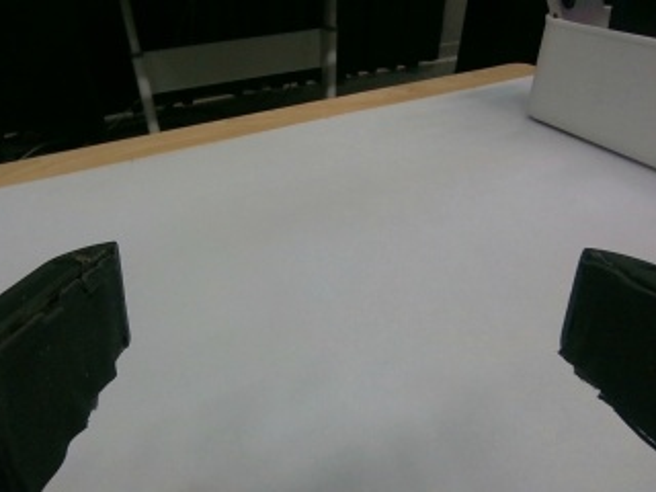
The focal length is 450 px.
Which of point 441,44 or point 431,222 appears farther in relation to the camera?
point 441,44

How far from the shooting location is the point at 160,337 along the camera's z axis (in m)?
0.23

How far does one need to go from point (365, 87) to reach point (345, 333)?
7.747ft

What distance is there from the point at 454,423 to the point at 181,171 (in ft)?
0.95

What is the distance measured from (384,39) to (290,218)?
2444 millimetres

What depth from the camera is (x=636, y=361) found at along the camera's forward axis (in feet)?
0.25

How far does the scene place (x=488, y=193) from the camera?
35.1cm

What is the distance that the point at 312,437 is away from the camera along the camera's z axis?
190mm

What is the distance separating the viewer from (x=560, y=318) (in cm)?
24.8

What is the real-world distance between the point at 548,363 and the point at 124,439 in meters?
0.20

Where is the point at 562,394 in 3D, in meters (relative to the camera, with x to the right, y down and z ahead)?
(0.108, 0.069, 0.210)

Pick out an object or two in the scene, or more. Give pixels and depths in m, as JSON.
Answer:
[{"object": "bin", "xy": [638, 113], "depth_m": 0.376}]

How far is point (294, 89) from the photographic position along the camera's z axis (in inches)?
90.03

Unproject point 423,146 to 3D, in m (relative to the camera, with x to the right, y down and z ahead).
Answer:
(0.087, -0.092, 0.415)

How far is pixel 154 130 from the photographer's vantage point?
1.65 metres

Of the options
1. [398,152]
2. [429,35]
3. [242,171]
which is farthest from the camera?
[429,35]

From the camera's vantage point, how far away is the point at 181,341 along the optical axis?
0.23 meters

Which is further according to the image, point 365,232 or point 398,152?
point 398,152
